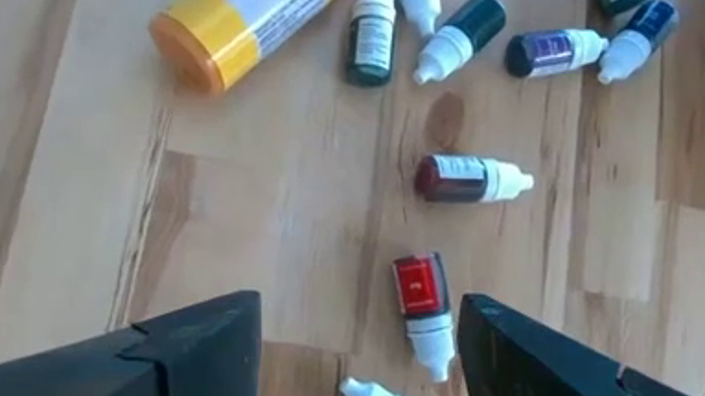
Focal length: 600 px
depth to pixel 689,218 (cm) = 29.4
pixel 269,221 observed depth (cm) = 23.0
depth reading for pixel 656,347 (cm) = 27.5
